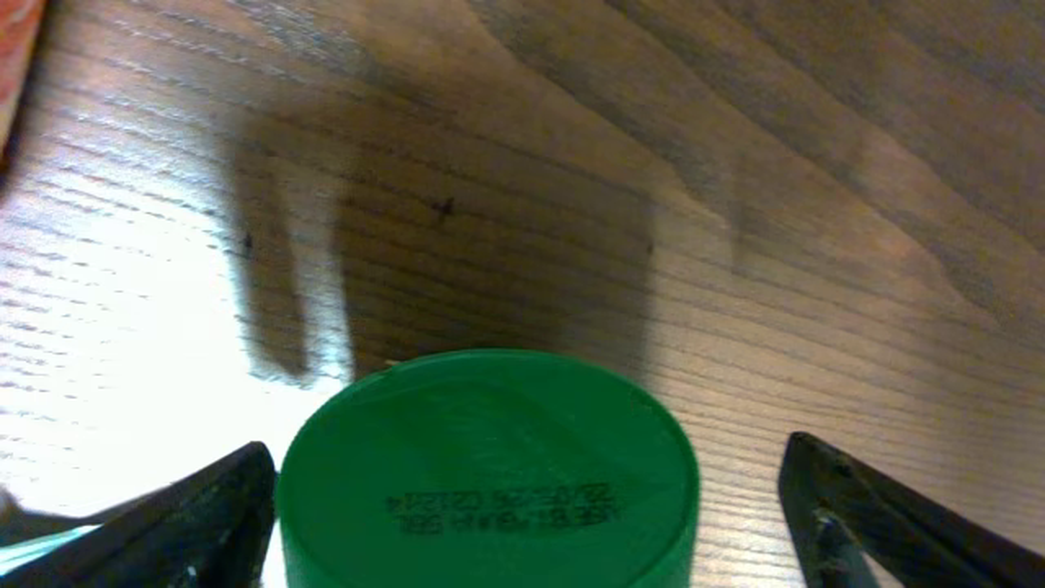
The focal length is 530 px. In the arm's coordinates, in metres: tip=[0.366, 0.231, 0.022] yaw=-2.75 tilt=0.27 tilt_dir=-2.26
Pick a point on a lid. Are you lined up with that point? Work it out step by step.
Lid: pixel (492, 467)
Spot straight below the gripper: (486, 401)
Gap right in the picture ≈ -0.006 m
Gap up in the picture ≈ 0.012 m, after correcting for the viewing angle (in raw pixels, the point is below the landing spot)
Picture right, in the arm's axes = (cos(yaw), sin(yaw)) = (cos(-2.75), sin(-2.75)) = (-0.924, -0.382)
Picture up, in the arm's axes = (-sin(yaw), cos(yaw)) = (0.382, -0.924)
Move = gap right * picture right + gap up * picture up = -0.006 * (-0.924, -0.382) + 0.012 * (0.382, -0.924) = (0.010, -0.009) m
Target = tip + move = (0.366, 0.231) + (0.010, -0.009) = (0.376, 0.222) m
Distance to move = sqrt(0.010^2 + (-0.009)^2) = 0.013 m
Lined up (within 0.02 m)? 0.013 < 0.02, so yes
